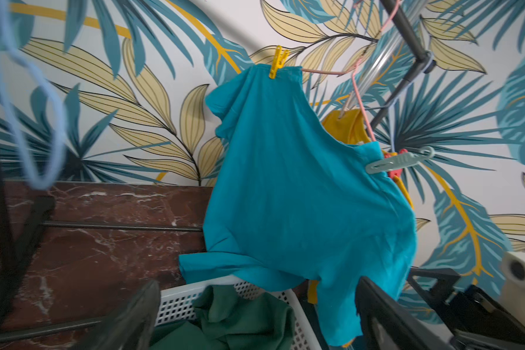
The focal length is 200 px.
How far should you strafe to line up with the yellow clothespin located at (280, 56)?
Answer:
0.04 m right
How far should you strafe to line up with the pale teal clothespin located at (405, 160)?
Answer:
0.18 m right
How far should you strafe to line up with the turquoise shirt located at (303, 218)?
Answer:
0.09 m right
